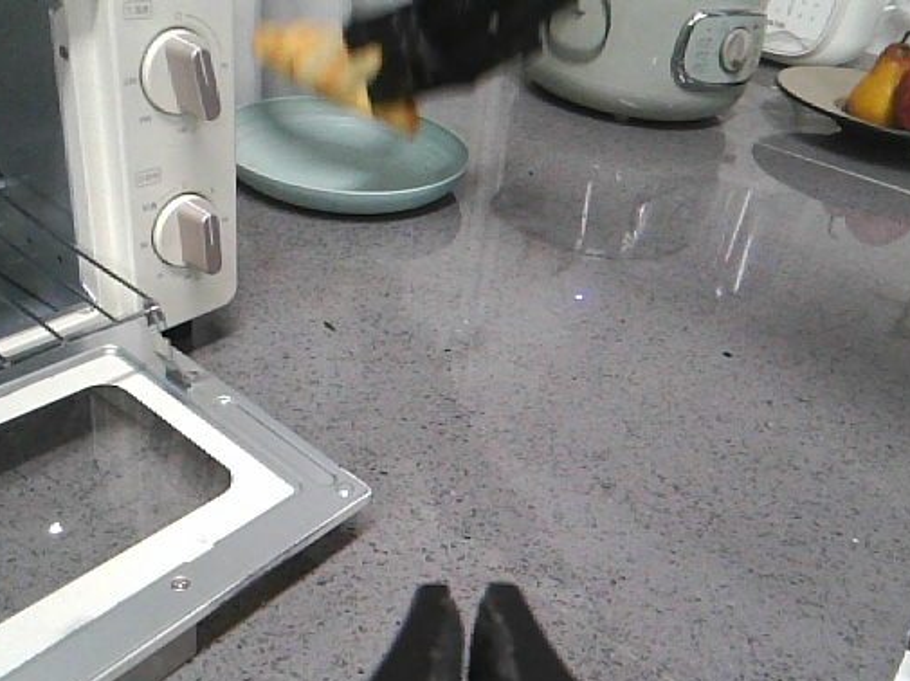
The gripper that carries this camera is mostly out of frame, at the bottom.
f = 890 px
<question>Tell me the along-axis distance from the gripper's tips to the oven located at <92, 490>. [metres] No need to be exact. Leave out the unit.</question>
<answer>0.26</answer>
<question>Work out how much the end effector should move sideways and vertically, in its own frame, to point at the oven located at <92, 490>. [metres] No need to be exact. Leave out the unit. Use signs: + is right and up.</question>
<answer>-0.16, -0.10</answer>
